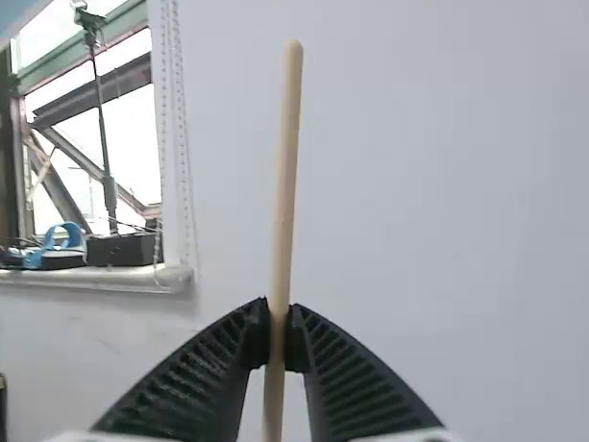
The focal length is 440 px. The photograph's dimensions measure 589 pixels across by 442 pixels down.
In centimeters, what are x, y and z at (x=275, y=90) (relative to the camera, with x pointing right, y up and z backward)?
(-2.1, 14.4, -48.0)

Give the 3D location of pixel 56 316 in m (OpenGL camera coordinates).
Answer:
(-0.450, -0.181, -0.828)

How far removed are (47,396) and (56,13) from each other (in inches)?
32.41

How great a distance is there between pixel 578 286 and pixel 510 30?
0.673 ft

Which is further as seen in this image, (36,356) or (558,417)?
(36,356)

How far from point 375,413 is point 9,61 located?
4.489 feet

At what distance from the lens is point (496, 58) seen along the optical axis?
0.35 metres

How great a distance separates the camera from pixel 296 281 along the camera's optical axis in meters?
0.49

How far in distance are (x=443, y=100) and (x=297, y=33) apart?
17.5cm

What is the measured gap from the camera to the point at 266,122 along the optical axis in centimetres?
49.1

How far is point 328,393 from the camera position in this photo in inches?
3.52

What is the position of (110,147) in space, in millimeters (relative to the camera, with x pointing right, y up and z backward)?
(-375, 150, -894)

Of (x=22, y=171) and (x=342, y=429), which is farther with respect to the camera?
(x=22, y=171)

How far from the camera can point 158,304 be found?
63.8 centimetres

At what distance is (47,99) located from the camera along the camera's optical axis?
106.7cm

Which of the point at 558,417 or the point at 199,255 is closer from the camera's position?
the point at 558,417

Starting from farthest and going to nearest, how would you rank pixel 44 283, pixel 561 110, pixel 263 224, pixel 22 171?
pixel 22 171 → pixel 44 283 → pixel 263 224 → pixel 561 110

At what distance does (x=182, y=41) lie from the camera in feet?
1.83

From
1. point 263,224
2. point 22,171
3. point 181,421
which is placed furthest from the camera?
point 22,171

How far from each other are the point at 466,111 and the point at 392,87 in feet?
0.23

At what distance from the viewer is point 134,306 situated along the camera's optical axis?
674 mm

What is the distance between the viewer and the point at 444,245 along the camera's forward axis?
389mm

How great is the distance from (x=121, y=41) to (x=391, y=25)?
2.115ft
